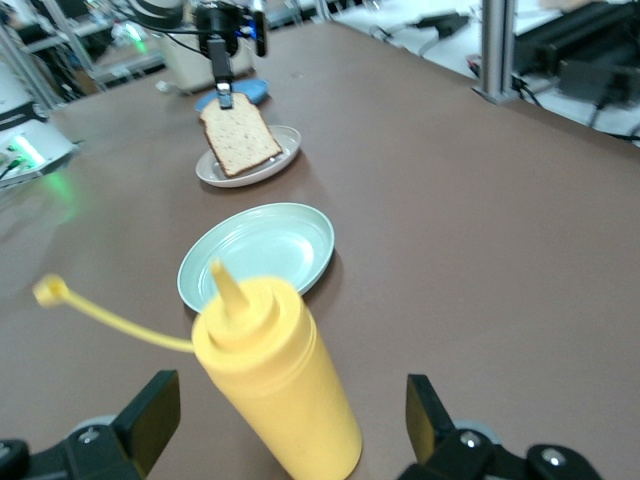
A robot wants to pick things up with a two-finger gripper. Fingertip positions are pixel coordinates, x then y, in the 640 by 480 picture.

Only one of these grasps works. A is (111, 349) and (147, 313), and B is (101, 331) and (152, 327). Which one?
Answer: A

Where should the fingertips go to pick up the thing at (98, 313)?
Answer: [[121, 341], [140, 322]]

